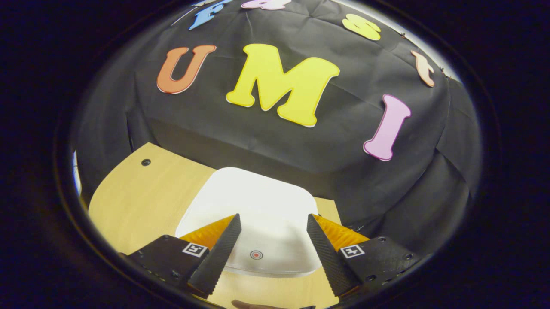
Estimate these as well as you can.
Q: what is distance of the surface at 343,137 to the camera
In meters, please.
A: 0.477 meters from the camera.
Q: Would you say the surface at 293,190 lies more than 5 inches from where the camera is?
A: Yes.
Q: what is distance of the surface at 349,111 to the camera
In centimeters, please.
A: I'd say 43.0 centimeters.
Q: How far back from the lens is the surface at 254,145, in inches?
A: Maybe 21.2 inches.
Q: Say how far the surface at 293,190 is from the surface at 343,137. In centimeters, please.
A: They're about 34.5 centimeters apart.
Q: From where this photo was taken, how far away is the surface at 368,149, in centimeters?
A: 46.7 centimeters, roughly.
